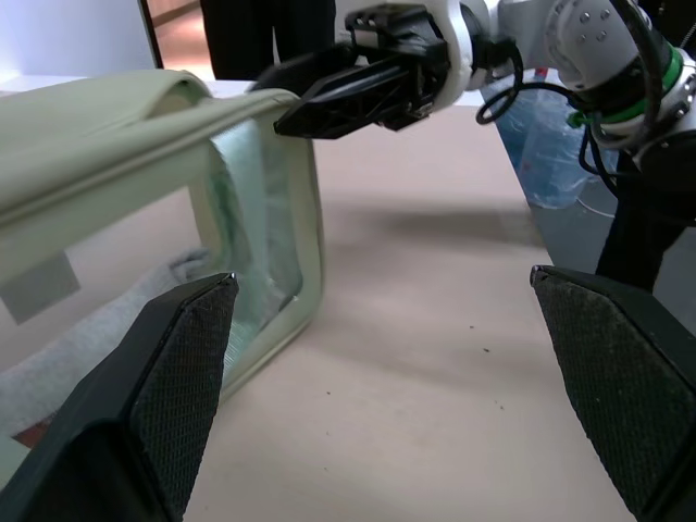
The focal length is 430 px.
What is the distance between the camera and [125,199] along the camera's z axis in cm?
15.3

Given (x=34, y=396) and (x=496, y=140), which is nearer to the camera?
(x=34, y=396)

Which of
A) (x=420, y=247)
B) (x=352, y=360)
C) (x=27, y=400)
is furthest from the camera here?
(x=420, y=247)

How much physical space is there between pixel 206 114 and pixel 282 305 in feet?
0.391

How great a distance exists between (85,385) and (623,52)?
1.057 feet

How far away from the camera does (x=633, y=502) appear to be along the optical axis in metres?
0.067

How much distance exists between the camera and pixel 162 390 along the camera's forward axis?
0.064m

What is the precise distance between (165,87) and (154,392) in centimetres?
17.8

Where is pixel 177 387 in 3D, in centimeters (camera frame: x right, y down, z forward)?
(-2.8, 2.0, 6.8)

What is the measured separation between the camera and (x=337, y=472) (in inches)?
8.08

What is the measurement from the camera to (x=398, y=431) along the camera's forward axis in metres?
0.222

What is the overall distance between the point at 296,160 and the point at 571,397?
175mm

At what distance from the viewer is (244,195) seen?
199 mm

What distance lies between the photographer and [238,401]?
0.236m

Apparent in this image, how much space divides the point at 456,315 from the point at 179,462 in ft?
0.781

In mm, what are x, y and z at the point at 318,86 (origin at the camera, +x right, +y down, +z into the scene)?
(-16, -85, 207)

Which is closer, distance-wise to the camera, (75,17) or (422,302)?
(422,302)

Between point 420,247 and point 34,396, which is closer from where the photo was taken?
point 34,396

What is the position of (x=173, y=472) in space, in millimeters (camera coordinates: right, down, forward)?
(-27, 33, 65)

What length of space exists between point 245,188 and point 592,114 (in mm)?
252

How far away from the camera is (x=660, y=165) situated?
29.5 centimetres

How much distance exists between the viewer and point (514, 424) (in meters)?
0.223

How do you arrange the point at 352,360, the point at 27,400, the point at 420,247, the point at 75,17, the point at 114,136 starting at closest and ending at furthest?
the point at 114,136
the point at 27,400
the point at 352,360
the point at 420,247
the point at 75,17
